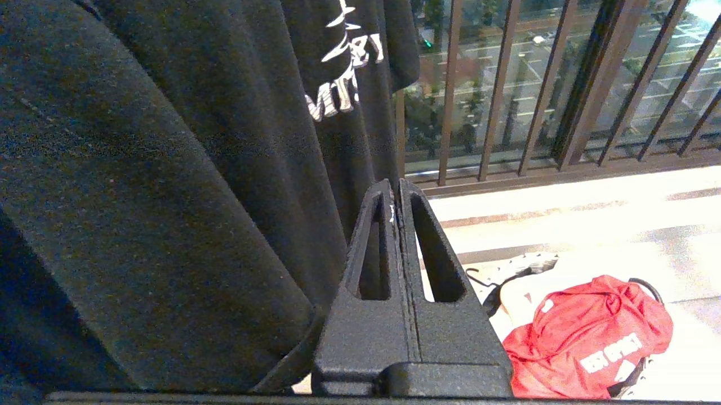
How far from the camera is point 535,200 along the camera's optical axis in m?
1.122

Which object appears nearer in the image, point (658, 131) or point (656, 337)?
point (656, 337)

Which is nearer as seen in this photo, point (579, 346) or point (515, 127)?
point (579, 346)

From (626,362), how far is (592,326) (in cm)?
8.1

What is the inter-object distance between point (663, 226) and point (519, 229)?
0.508 meters

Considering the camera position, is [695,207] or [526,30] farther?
[695,207]

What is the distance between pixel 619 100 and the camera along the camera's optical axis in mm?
1014

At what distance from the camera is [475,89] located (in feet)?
3.114

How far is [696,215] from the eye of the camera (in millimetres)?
1210

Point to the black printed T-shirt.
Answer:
(169,169)

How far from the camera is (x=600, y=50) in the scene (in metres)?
0.890

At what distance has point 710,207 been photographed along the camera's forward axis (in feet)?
3.899

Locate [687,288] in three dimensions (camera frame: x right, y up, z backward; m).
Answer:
(1.062, -0.262, -1.159)

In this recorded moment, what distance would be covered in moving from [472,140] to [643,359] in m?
0.660

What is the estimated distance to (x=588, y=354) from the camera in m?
0.721

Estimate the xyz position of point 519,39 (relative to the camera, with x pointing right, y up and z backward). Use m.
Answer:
(0.384, 0.399, -0.861)

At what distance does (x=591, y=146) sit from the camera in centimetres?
112.6

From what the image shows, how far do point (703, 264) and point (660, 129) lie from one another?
516 millimetres
